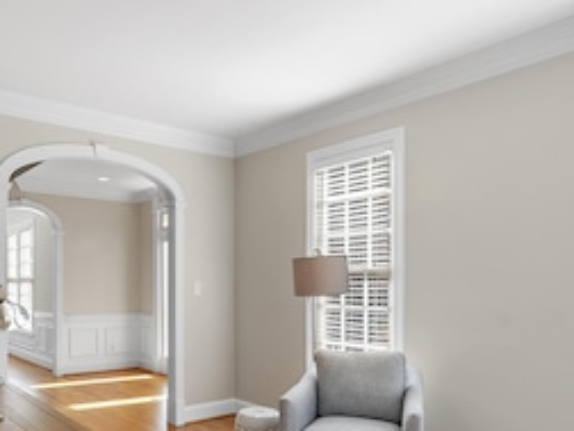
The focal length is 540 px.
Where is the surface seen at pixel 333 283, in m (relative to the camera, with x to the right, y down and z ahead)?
(0.26, 0.49, 3.76)

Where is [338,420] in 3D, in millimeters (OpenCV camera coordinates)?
(272, 1269, 3301)

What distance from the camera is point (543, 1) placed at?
3.24 m

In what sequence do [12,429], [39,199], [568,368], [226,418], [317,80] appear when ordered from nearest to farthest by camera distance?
[12,429], [568,368], [317,80], [226,418], [39,199]

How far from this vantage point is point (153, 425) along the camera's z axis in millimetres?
4659

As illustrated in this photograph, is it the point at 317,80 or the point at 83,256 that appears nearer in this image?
the point at 317,80

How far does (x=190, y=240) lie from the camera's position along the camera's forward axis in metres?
4.95

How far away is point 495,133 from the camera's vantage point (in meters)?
3.71

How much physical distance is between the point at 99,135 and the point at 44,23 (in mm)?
1504

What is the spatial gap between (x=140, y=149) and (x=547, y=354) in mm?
3312

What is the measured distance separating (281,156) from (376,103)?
3.38ft

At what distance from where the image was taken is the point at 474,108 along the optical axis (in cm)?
382

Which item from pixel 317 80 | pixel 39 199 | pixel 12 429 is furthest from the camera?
pixel 39 199

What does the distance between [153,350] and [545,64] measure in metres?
6.10

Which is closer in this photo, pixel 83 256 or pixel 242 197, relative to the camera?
pixel 242 197

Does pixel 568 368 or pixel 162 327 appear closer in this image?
pixel 568 368

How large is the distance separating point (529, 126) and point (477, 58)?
0.55 metres

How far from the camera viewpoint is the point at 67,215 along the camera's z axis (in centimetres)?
743

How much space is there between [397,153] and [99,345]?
541cm

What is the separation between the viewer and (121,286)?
7.88 m

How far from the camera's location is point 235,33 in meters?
3.25

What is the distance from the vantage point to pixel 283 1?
9.74ft

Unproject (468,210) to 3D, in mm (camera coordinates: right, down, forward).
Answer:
(1060, 14, 3760)
